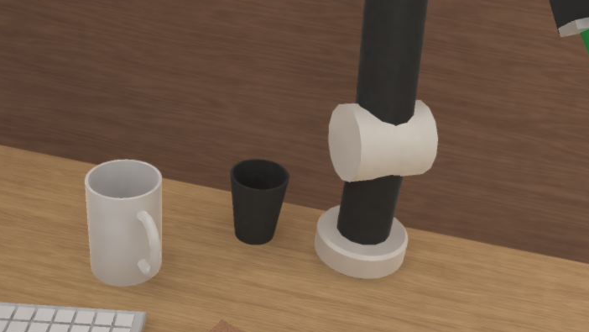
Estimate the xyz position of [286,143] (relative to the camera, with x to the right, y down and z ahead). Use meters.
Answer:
(-0.013, -0.037, 1.041)

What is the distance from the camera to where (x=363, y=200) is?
712 millimetres

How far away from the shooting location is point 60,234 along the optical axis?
75.5 centimetres

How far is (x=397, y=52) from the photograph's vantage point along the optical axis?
0.636 meters

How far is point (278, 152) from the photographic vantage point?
1053 millimetres

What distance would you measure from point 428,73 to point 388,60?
1.032 feet

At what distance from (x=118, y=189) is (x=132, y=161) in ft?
0.128

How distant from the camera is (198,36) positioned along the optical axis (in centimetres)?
97.7

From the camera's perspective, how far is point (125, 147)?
43.60 inches

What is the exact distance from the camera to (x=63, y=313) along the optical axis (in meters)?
0.627

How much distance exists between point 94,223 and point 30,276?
10.2cm

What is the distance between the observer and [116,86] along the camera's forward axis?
3.444ft

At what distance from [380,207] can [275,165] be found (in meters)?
0.143

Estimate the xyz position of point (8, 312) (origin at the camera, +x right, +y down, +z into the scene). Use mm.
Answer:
(-276, 141, 622)
